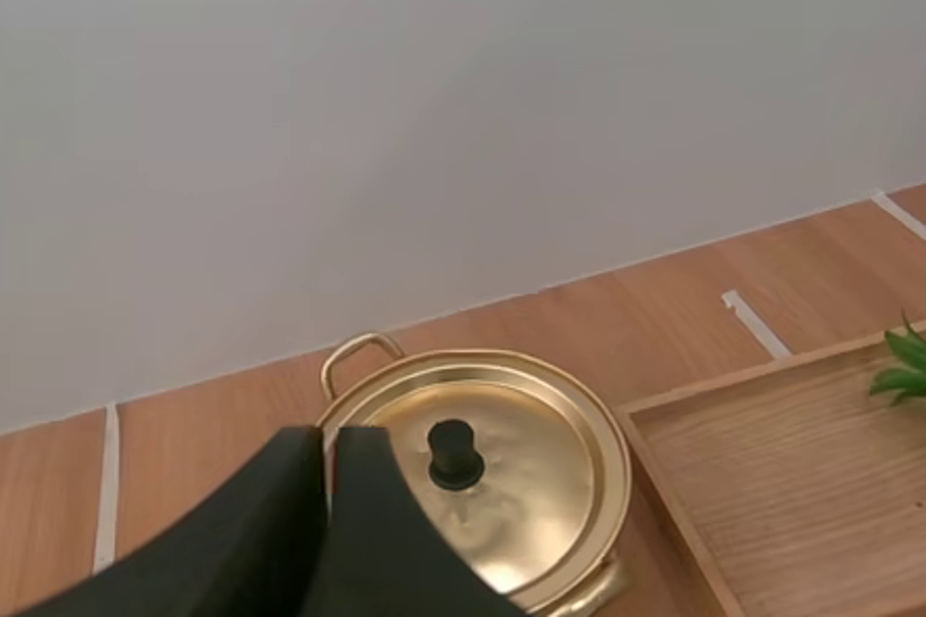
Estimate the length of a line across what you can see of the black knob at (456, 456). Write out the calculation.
Physical size ≈ 3.4 cm
Edge pixels: (456, 420), (456, 490)
Size in pixels = 490 - 420 = 70 px
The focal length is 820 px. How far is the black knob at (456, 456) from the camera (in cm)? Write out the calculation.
Depth = focal length * physical size / size in pixels = 820 * 3.4 / 70 = 39.8 cm
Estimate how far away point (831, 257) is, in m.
0.60
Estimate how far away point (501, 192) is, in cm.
56.1
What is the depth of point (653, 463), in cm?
45.2
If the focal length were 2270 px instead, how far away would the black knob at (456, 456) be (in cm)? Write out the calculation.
Depth = focal length * physical size / size in pixels = 2270 * 3.4 / 70 = 110.3 cm
